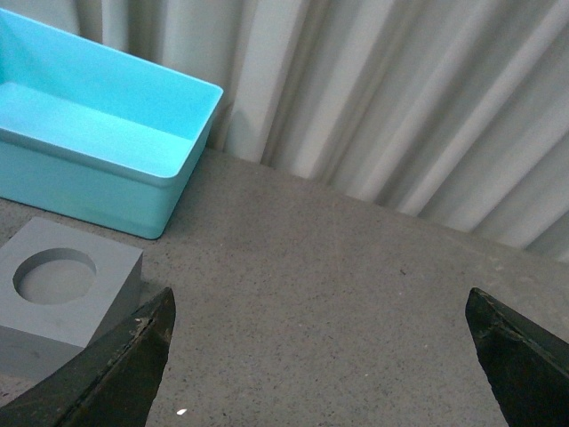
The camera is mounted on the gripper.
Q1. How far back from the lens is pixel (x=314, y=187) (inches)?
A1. Approximately 23.4 inches

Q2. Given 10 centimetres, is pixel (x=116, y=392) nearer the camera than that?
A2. Yes

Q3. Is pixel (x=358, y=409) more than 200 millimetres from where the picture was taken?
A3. Yes

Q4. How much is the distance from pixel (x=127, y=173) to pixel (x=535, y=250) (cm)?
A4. Approximately 73.8 centimetres

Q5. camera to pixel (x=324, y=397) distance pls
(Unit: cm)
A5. Approximately 33.3 centimetres

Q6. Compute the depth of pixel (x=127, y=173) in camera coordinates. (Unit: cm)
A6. Approximately 33.1 centimetres

